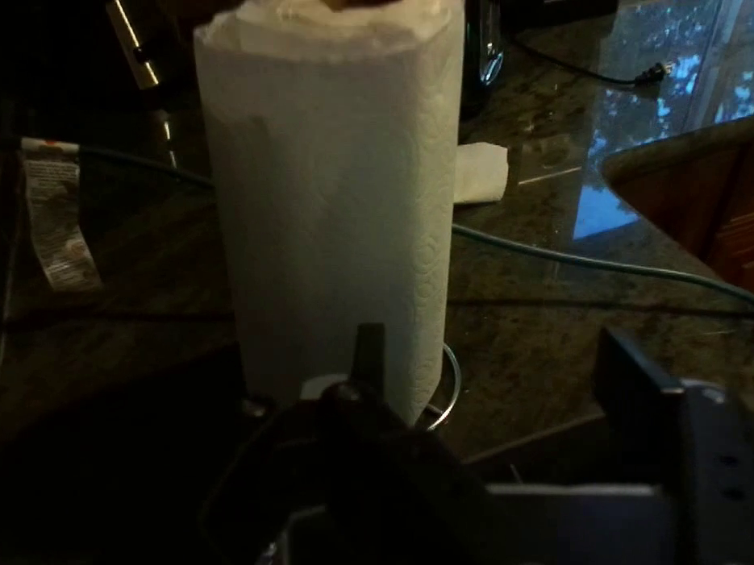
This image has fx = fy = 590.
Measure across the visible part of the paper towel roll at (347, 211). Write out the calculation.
Real span ≈ 12.8 cm
Opposite edges: (219, 211), (451, 211)
Span in the image = 451 − 219 = 232 px
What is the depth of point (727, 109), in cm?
75.9
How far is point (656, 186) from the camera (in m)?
0.761
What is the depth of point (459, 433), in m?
0.435
